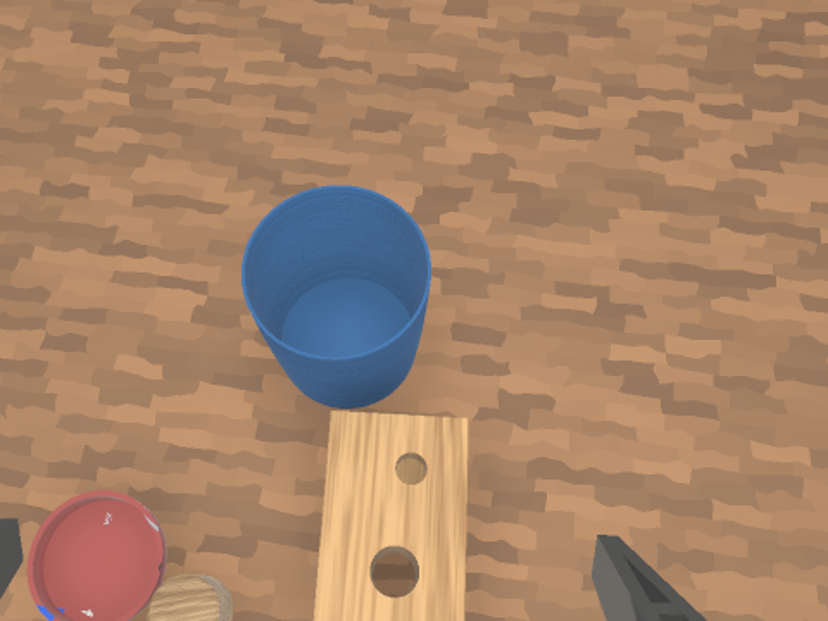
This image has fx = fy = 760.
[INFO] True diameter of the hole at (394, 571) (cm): 2
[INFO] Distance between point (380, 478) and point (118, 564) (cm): 16
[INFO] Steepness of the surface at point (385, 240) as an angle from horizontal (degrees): 89
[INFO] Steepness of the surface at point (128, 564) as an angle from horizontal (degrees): 0
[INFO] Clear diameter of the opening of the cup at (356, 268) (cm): 9
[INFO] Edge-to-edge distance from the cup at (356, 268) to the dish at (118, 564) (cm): 11
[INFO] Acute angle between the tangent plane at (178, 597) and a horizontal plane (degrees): 0
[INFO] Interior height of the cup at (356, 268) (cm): 11
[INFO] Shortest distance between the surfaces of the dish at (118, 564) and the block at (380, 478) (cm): 9
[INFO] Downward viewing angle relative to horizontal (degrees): 69
